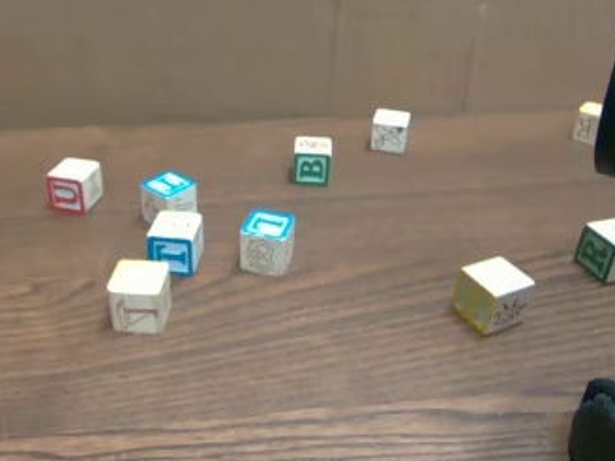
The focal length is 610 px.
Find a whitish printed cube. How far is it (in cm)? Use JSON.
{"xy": [494, 291], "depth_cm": 34.1}
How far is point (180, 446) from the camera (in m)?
0.285
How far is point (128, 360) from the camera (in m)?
0.333
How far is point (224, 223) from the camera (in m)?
0.458
